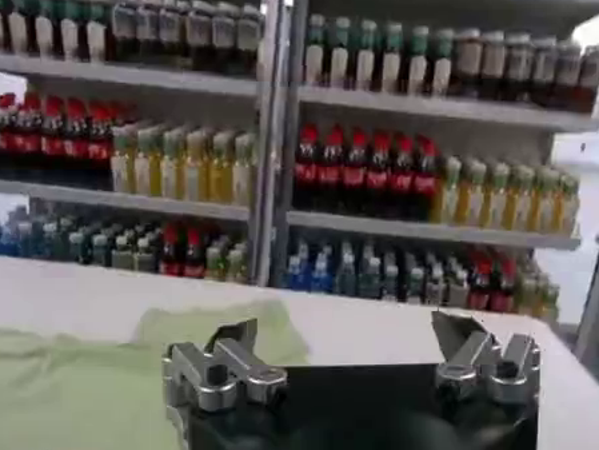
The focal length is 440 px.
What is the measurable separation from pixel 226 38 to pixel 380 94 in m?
0.471

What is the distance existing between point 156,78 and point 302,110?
47.5cm

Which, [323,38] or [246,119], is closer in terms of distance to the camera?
[323,38]

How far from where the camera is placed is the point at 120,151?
1.364 meters

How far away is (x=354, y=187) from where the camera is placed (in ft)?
4.333

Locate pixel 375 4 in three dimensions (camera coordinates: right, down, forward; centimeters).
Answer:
(24.9, -71.5, 142.9)

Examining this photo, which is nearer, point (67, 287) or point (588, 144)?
point (67, 287)

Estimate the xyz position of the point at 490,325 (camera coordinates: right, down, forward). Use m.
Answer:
(0.253, 0.132, 0.561)

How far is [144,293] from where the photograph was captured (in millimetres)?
584

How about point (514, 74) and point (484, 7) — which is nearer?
point (514, 74)

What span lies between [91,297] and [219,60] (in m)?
0.958

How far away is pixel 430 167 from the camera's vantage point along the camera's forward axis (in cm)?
128.6

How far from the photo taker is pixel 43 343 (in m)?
0.457

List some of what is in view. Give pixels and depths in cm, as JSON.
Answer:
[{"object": "shirt", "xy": [40, 382], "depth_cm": 39.9}]

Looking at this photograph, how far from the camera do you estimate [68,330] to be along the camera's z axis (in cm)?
48.3

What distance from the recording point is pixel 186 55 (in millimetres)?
1330

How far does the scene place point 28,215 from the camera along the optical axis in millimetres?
1559

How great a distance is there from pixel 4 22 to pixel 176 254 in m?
0.821
